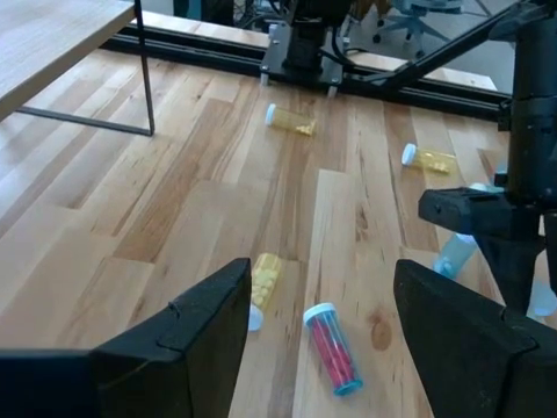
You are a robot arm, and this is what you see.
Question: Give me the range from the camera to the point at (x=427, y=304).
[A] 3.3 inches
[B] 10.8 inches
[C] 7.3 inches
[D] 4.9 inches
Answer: A

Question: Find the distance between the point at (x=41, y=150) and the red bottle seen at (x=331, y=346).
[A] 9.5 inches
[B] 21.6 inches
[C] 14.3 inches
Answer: C

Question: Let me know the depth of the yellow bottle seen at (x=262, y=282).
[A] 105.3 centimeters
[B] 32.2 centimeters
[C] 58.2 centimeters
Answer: B

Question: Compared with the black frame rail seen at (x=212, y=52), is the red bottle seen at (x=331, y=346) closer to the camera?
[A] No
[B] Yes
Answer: B

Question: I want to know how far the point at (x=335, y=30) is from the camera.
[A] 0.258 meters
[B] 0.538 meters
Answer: B

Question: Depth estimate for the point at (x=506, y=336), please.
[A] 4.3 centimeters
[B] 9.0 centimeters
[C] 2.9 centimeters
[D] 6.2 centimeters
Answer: D

